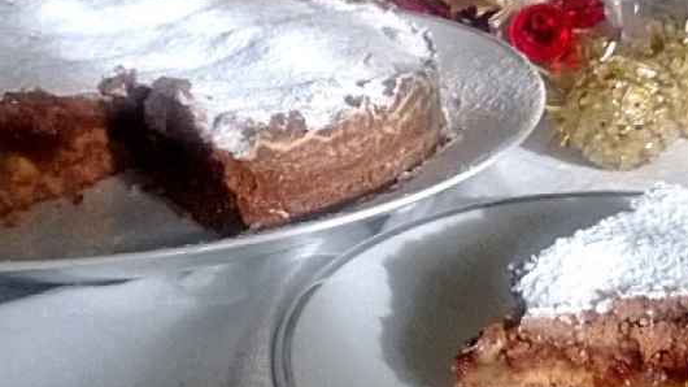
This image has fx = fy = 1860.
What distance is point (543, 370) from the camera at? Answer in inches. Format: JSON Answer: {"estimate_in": 30}
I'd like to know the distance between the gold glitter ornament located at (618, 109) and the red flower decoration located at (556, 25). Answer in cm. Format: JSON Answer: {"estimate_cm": 14}
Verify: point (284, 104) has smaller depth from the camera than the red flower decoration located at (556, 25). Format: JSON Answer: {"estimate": true}
